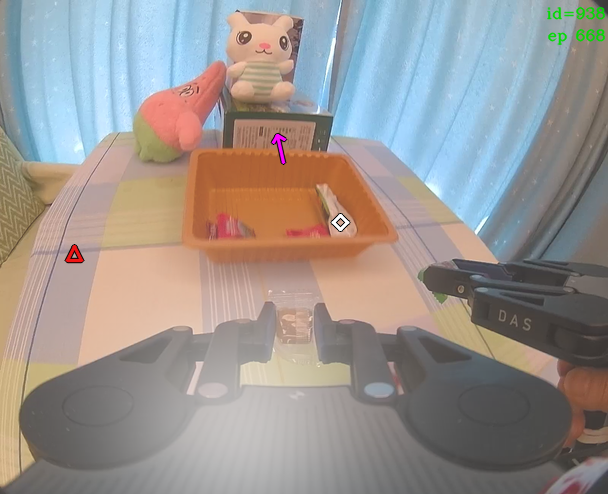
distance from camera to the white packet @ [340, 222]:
0.421 m
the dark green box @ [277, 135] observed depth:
0.490 m
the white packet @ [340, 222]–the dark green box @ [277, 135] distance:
0.203 m
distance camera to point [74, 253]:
0.311 m
